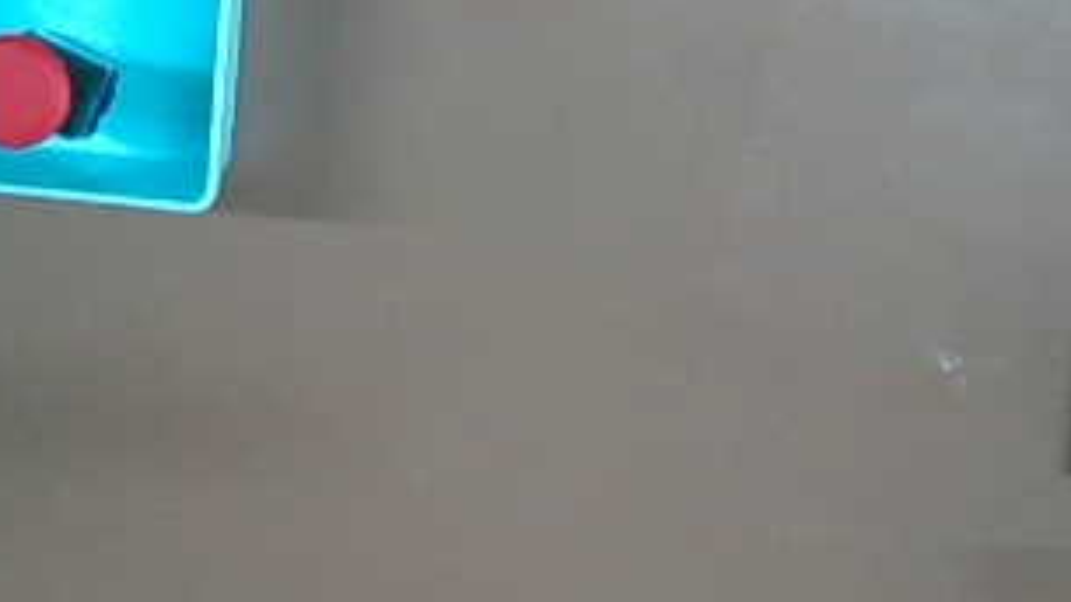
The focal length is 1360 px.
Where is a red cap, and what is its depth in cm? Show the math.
Location: (15, 96)
Edges: (14, 36), (14, 148)
Span in the image = 148 - 36 = 112 px
Physical span ≈ 3.7 cm
Distance = focal length * physical span / span in the image = 1360 * 3.7 / 112 = 44.9 cm
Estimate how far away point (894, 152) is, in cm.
55.6
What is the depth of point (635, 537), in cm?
57.7
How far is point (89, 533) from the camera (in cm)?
56.3
